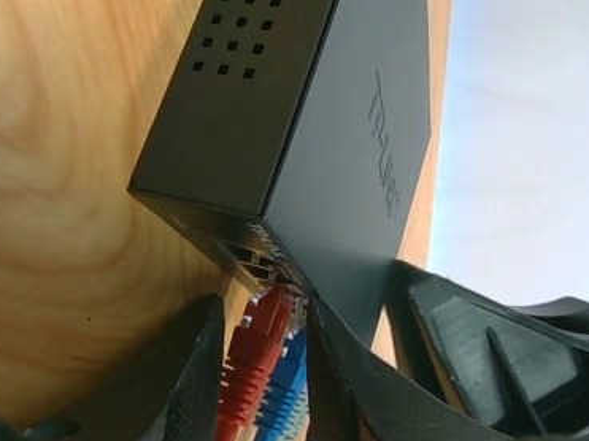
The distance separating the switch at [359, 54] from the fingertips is 6.4 cm.
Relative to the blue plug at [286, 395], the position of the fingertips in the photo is higher.
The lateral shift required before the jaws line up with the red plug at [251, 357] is 0.2 cm left.
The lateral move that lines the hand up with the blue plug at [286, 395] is 0.7 cm right.
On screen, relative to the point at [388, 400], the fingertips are higher.
